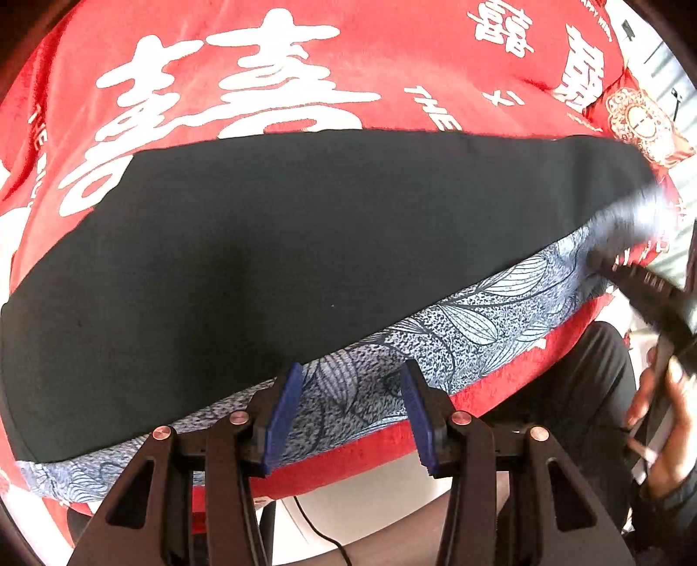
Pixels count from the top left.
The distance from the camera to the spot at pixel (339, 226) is 14.8 cm.
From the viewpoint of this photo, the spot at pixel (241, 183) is 14.5 cm away.
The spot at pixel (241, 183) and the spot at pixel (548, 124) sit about 58.4 cm from each other.
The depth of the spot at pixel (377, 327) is 13.7 cm.
